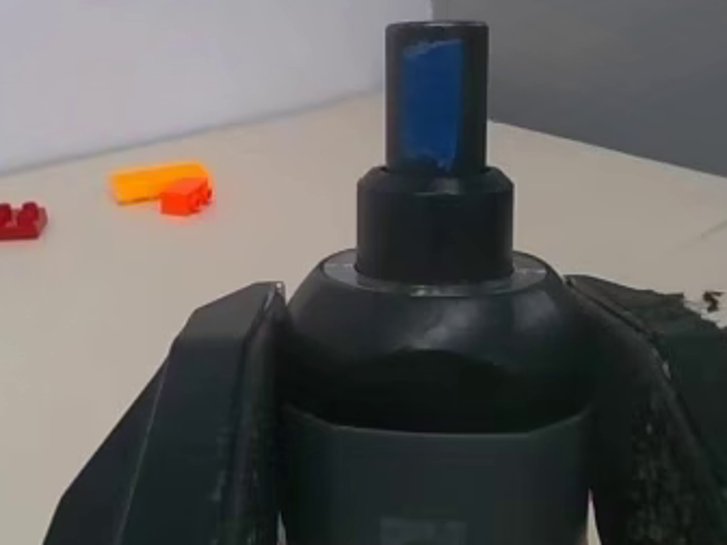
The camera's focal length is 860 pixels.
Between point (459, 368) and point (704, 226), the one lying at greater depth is point (704, 226).
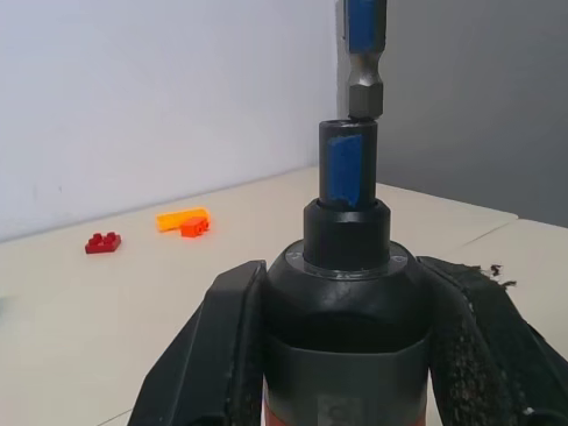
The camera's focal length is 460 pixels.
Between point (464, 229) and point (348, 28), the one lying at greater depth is point (464, 229).
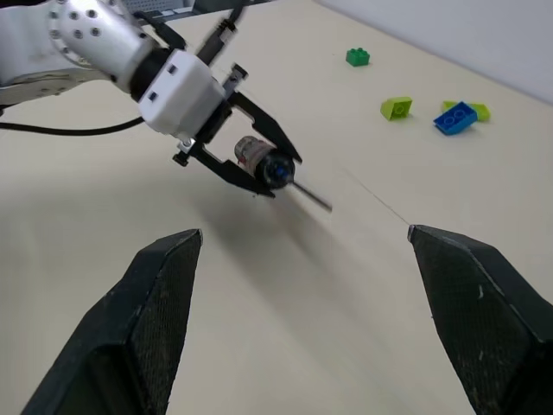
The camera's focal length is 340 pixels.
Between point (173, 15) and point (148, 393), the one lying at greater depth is point (173, 15).
